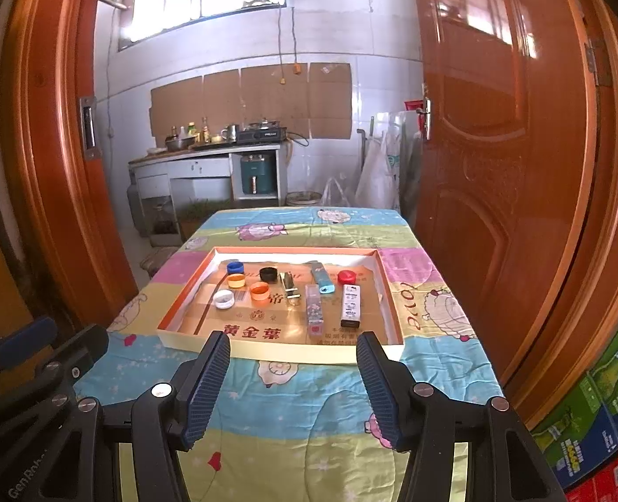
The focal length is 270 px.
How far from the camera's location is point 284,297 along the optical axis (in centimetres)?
39.5

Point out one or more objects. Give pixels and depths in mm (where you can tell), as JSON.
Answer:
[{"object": "white lighter", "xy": [351, 306], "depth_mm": 364}, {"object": "blue lighter", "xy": [323, 277], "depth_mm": 422}, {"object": "clear lighter", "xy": [314, 310]}, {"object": "shallow cardboard tray", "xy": [278, 354], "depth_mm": 289}]

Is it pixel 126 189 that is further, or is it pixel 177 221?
pixel 126 189

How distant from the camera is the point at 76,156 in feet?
0.842

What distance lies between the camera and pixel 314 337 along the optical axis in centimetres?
33.1

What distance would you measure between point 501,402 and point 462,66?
94.9cm

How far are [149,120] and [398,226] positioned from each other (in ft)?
8.222

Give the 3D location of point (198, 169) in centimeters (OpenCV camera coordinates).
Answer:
(-76.8, -58.8, 174.7)

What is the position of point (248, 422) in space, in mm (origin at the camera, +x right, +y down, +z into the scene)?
(-58, 168, 225)

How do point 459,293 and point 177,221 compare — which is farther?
point 177,221

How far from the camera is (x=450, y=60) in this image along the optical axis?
67.0 cm

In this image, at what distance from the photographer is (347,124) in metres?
2.051

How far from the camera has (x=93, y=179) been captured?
30.1 centimetres

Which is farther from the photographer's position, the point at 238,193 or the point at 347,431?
the point at 238,193

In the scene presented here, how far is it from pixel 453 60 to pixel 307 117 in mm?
1541

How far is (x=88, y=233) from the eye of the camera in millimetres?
298

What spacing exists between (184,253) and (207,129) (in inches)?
77.63

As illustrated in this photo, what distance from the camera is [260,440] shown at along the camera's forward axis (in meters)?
0.207
